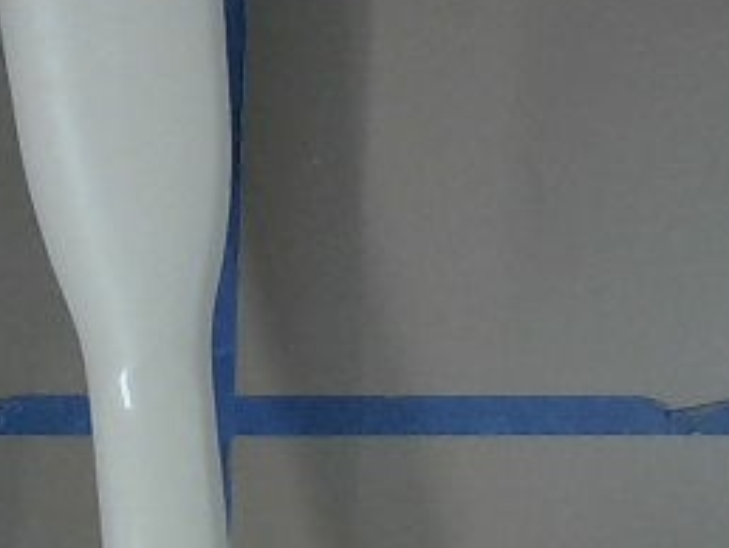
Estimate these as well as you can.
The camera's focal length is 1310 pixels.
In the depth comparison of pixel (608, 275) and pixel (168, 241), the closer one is pixel (168, 241).
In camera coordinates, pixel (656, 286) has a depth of 31.0 cm.
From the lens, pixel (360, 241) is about 29.5 cm away.
